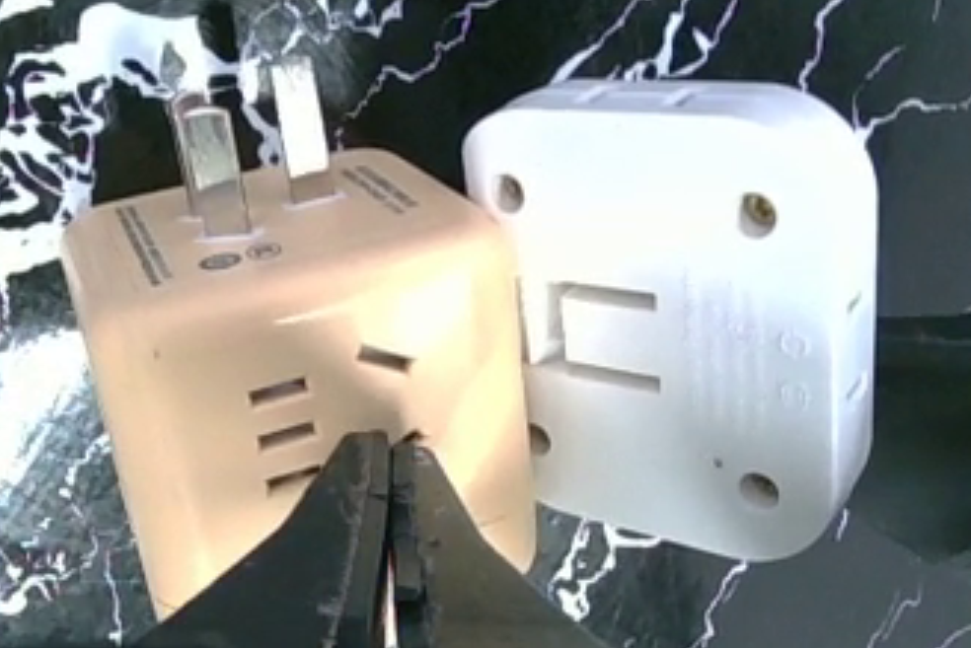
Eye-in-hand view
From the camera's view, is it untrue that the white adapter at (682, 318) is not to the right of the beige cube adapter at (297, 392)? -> yes
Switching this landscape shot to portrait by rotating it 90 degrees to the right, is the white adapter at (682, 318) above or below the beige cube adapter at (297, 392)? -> below
